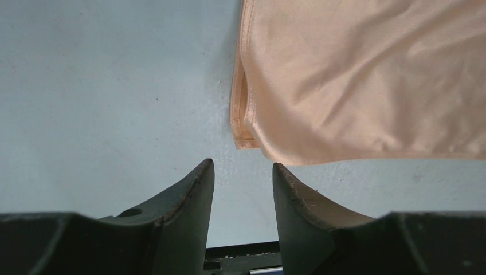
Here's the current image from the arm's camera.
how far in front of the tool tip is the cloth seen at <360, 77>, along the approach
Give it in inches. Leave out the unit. 3.3
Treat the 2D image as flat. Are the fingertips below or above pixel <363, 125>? below
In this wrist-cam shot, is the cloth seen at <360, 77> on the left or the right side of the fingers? right
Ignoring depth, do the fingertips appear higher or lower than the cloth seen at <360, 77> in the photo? lower
